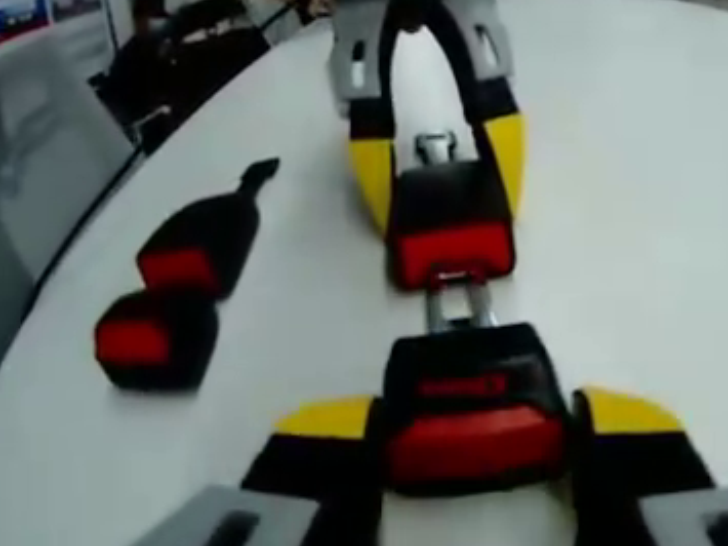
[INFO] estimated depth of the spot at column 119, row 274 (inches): 9.8
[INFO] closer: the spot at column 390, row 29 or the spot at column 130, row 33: spot at column 390, row 29
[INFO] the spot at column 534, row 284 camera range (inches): 6.5
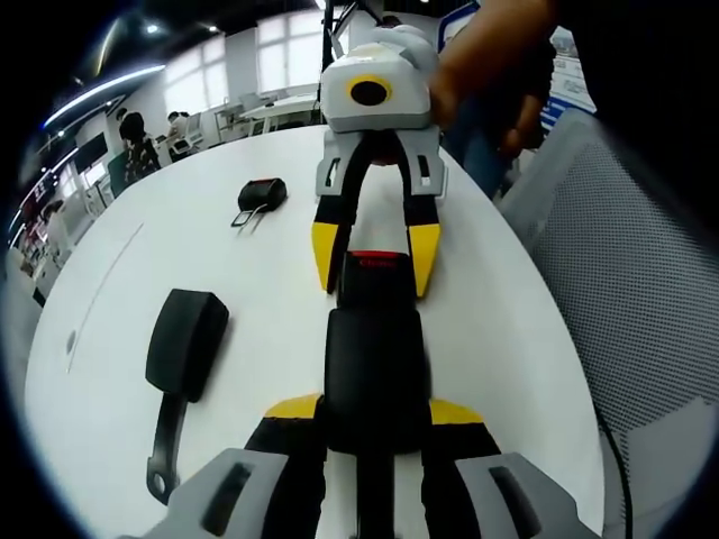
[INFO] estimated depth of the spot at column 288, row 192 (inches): 10.7
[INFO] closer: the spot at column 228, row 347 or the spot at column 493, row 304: spot at column 228, row 347
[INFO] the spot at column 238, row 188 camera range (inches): 11.6
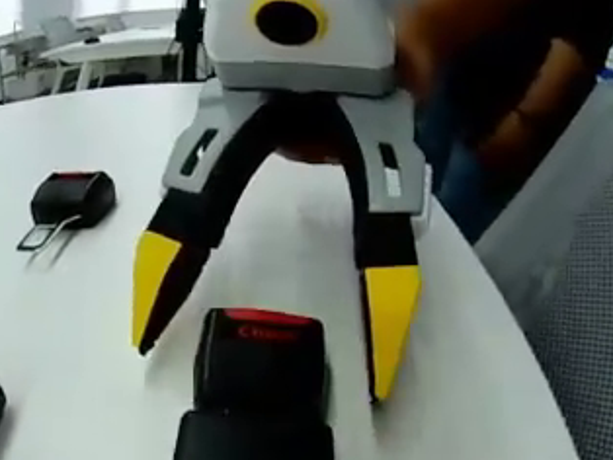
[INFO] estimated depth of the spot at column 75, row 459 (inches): 4.6
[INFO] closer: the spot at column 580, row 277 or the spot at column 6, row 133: spot at column 580, row 277
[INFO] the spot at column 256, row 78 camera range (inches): 7.1
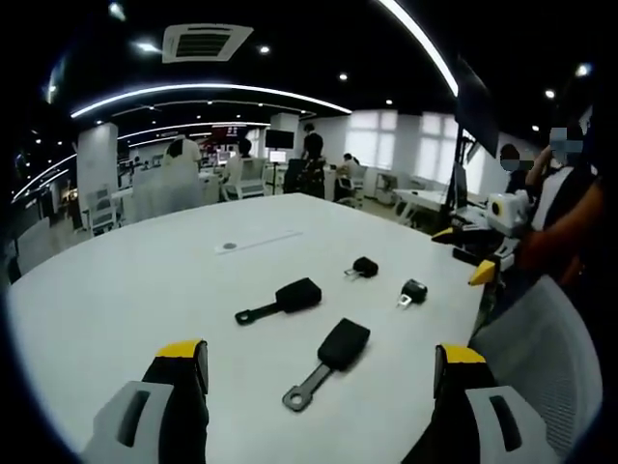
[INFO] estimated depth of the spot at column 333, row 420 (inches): 7.0
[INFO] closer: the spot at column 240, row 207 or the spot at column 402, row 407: spot at column 402, row 407
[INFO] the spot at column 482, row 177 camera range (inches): 102.7
